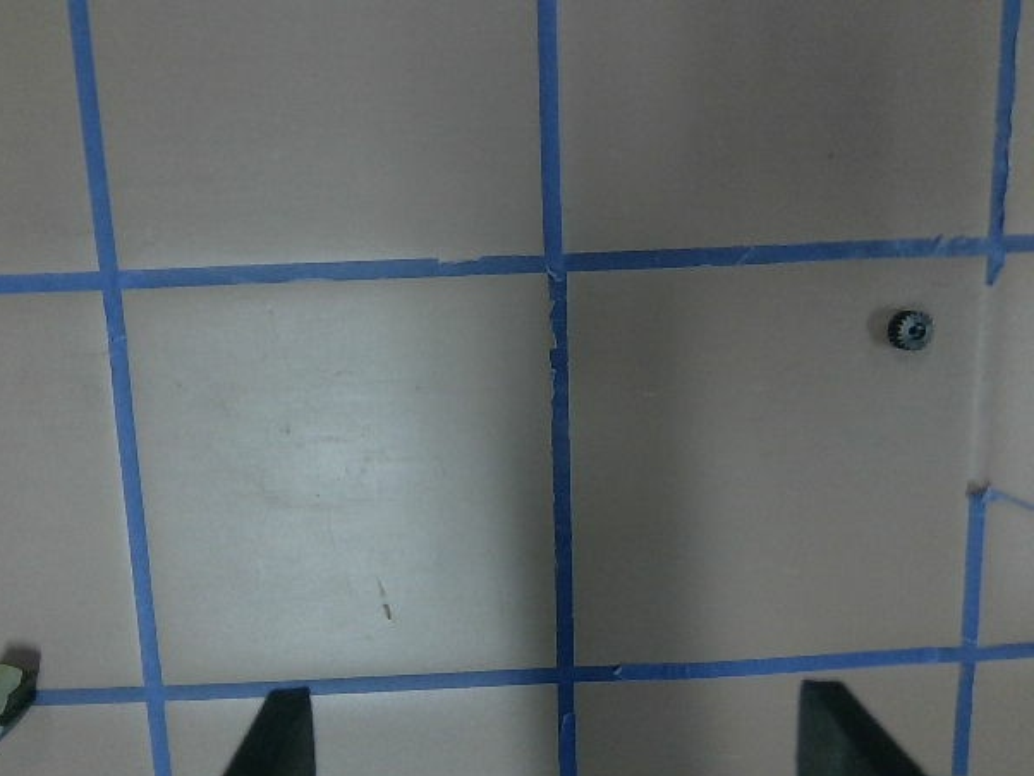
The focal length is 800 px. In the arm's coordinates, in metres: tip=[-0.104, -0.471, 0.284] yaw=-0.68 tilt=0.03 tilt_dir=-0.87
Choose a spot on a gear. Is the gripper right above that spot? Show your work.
Gear: pixel (909, 327)
Spot straight below the gripper: (500, 456)
Offset right in the image ≈ 0.223 m
Offset up in the image ≈ 0.067 m
Image right, in the arm's axes = (cos(yaw), sin(yaw)) = (cos(-0.68), sin(-0.68)) = (0.778, -0.629)
Image up, in the arm's axes = (-sin(yaw), cos(yaw)) = (0.629, 0.778)
Move = offset right × image right + offset up × image up = 0.223 × (0.778, -0.629) + 0.067 × (0.629, 0.778) = (0.216, -0.088) m
New position = tip + move = (-0.104, -0.471) + (0.216, -0.088) = (0.112, -0.559) m
Length of the move = √(0.216² + (-0.088)²) = 0.233 m
Lined up (within 0.02 m)? 0.233 ≥ 0.02, so no
